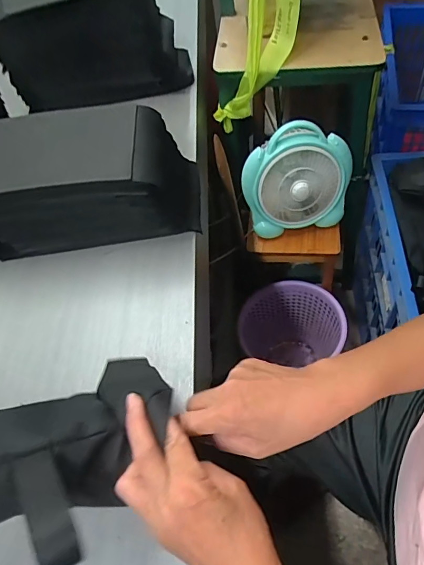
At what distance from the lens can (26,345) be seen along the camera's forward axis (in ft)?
1.797

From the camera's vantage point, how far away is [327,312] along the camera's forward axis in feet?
3.505

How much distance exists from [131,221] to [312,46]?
1.787ft

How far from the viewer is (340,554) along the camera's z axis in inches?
35.71

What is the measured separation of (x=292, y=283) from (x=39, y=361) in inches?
27.02

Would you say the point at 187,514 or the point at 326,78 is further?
the point at 326,78

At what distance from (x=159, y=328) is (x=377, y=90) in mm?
1209

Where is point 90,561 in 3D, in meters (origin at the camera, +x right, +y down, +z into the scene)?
(-0.115, 0.266, 0.374)

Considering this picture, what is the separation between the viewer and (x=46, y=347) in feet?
1.778

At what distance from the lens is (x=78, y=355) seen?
52.5cm

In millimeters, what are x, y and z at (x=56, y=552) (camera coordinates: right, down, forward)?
(-102, 180, 264)

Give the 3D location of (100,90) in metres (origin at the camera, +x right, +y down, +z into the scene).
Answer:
(-0.196, -0.341, 0.795)

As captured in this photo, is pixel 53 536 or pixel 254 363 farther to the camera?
pixel 254 363

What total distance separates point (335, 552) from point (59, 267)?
2.993 feet

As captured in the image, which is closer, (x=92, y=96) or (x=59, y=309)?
(x=59, y=309)

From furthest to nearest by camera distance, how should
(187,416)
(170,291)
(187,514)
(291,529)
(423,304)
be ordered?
(291,529) → (423,304) → (170,291) → (187,416) → (187,514)

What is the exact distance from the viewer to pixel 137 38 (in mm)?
731

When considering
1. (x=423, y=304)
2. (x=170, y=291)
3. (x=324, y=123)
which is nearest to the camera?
(x=170, y=291)

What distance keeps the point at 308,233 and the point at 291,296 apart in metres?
0.215

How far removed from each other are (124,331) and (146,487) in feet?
0.871

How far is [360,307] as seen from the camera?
1249 mm

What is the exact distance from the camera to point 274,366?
340 mm

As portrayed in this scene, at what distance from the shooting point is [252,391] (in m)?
0.309
